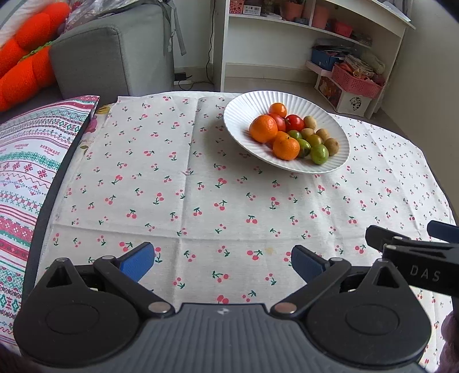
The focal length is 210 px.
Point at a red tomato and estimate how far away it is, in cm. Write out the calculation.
Position in the image: (279, 121)
Opposite edges: (272, 112), (285, 131)
Apparent size = √((285 - 272)² + (131 - 112)²) = 23 px
True size ≈ 3.6 cm
Depth = focal length × true size / apparent size = 210 × 3.6 / 23 = 32.9 cm
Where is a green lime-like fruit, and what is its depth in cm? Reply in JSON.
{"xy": [319, 152], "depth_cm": 27.1}
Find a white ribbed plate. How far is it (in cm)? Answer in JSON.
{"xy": [249, 105], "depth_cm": 35.2}
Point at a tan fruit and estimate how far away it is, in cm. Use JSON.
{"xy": [330, 143], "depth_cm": 28.7}
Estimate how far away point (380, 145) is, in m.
0.38
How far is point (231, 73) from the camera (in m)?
1.20
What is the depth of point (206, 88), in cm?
109.4
